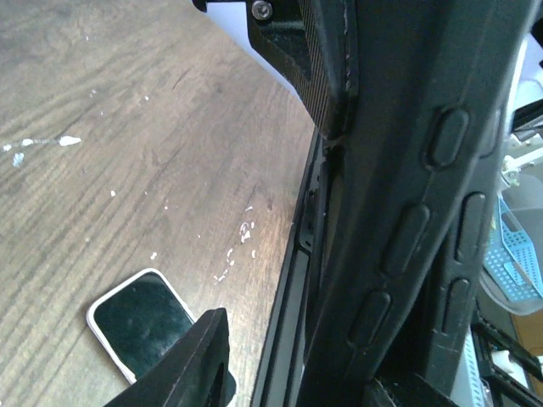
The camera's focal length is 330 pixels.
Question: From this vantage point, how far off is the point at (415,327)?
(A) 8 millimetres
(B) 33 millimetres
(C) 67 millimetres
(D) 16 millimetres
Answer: C

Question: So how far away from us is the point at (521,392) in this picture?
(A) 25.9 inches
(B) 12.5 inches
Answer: A

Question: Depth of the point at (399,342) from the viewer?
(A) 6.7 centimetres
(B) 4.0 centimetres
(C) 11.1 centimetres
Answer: A

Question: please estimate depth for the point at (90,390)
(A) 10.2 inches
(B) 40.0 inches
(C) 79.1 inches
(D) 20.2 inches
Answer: A

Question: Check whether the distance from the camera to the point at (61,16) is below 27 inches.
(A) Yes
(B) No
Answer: A

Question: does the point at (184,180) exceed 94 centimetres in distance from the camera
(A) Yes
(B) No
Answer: B

